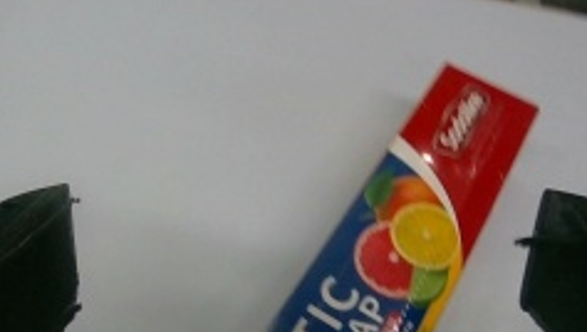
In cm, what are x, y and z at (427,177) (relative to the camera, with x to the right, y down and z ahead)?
(5.9, 0.5, 24.6)

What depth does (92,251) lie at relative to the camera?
25.3 cm

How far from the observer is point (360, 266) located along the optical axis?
214mm

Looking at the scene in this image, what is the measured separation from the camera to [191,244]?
26.5cm

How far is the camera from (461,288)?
277 millimetres

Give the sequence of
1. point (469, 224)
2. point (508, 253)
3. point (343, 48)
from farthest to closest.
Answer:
1. point (343, 48)
2. point (508, 253)
3. point (469, 224)

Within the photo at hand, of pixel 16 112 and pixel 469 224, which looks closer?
pixel 469 224

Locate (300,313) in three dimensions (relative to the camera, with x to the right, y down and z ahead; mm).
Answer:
(2, 55, 198)

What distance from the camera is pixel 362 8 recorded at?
396mm

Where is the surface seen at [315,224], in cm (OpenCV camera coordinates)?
(1.1, 3.1, 28.4)

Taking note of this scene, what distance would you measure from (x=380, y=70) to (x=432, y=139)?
0.371 ft

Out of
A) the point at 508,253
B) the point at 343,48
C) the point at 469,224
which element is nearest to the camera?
the point at 469,224

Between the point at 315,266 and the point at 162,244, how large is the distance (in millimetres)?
90

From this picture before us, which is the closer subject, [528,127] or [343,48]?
[528,127]

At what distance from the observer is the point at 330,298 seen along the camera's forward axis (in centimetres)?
20.4

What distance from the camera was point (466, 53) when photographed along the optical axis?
0.384 metres

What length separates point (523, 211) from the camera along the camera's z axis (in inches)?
12.29

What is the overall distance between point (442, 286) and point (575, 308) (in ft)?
0.439

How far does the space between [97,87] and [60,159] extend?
0.055 meters

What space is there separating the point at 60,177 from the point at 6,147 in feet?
0.121

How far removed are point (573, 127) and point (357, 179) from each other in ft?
0.503

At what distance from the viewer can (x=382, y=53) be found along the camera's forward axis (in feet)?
1.218

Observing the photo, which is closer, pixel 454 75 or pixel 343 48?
pixel 454 75
